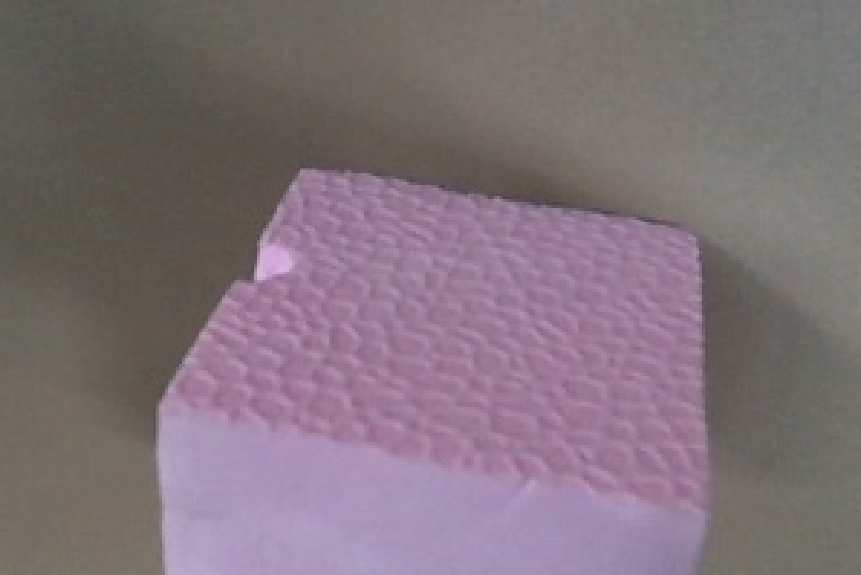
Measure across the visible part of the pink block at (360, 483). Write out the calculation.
Actual span ≈ 5.7 cm
Endpoints: (158, 440), (700, 556)
Span in the image = √((700 − 158)² + (556 − 440)²) = 554 px
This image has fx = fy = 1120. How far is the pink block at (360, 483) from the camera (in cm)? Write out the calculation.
Distance = focal length × actual span / span in the image = 1120 × 5.7 / 554 = 11.5 cm
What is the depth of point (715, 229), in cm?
15.9
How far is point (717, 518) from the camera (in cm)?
18.4
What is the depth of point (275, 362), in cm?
12.6
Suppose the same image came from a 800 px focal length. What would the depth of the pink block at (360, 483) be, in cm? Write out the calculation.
Distance = focal length × actual span / span in the image = 800 × 5.7 / 554 = 8.2 cm
